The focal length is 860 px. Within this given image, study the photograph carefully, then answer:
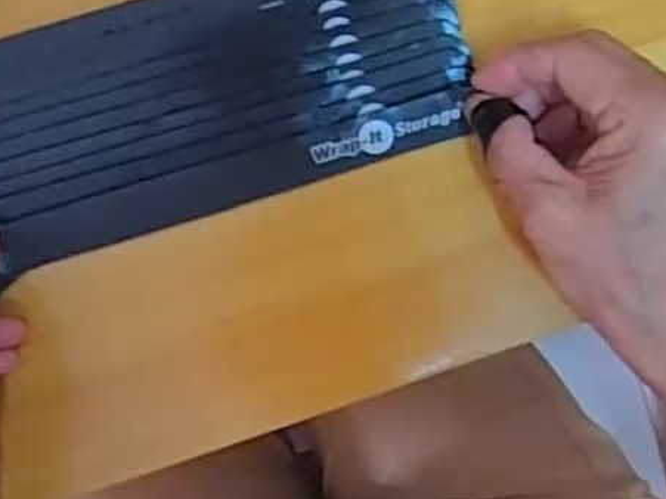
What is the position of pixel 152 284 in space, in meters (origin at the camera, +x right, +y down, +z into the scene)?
(-0.065, 0.012, 0.321)

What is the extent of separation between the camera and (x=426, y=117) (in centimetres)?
31.1

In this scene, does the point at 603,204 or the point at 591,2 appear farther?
the point at 591,2

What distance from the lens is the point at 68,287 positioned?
31.9cm

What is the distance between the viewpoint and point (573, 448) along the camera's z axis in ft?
1.404

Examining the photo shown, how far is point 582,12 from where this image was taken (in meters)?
0.313

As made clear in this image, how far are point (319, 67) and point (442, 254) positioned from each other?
0.279 ft

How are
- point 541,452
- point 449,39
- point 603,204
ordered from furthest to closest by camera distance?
point 541,452
point 449,39
point 603,204

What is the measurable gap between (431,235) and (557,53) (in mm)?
88

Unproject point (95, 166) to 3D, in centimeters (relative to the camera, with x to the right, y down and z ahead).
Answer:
(-8.5, -3.0, 31.5)

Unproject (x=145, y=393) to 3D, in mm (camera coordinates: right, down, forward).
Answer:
(-67, 52, 323)

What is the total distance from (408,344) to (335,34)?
12.0 cm

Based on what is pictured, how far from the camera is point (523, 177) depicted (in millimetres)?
280

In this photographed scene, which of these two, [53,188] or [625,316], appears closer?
[625,316]

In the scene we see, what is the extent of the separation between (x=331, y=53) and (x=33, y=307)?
0.459 ft

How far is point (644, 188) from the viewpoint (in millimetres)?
252

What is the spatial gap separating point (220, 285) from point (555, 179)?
0.129m

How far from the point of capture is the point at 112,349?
32.2 cm

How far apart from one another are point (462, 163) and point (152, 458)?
15.8cm

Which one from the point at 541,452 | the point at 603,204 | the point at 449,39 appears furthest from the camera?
the point at 541,452

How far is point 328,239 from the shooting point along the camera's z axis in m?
0.324

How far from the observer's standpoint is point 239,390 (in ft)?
1.067

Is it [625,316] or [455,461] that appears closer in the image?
[625,316]
